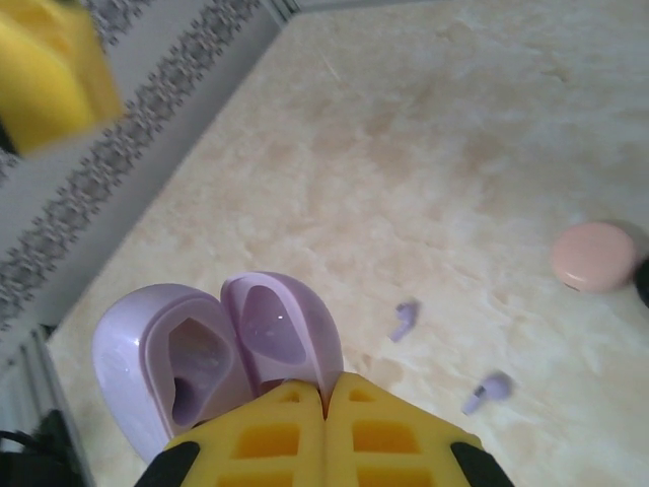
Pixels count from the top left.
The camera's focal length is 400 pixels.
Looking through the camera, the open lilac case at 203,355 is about 0.09 meters away.
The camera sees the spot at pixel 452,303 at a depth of 0.31 meters.
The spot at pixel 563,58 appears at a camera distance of 0.36 meters.
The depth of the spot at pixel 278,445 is 0.07 meters.
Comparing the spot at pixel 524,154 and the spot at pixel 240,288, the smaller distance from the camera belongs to the spot at pixel 240,288.
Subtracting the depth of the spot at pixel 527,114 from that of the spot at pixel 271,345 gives -0.26 meters.
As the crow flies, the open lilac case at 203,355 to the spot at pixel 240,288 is 0.02 meters.
